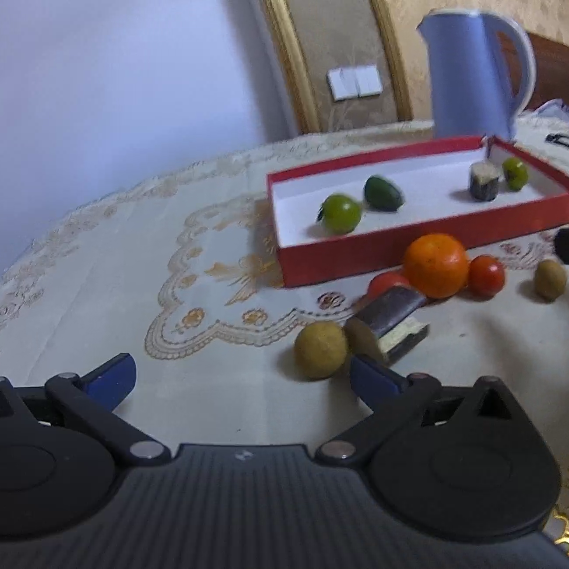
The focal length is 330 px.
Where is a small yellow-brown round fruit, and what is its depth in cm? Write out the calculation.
Position in the image: (321, 348)
Edges: (321, 321), (321, 378)
Span in pixels = 378 - 321 = 57 px
True span: about 2.9 cm
Depth = focal length * true span / span in pixels = 330 * 2.9 / 57 = 16.8 cm
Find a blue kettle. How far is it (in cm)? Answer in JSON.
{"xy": [474, 99], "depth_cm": 34.1}
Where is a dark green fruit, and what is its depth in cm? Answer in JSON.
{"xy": [382, 196], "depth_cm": 27.9}
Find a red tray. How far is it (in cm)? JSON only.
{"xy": [430, 172], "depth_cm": 33.5}
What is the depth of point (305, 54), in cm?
76.0
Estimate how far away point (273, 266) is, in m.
0.265
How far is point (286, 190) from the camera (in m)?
0.375
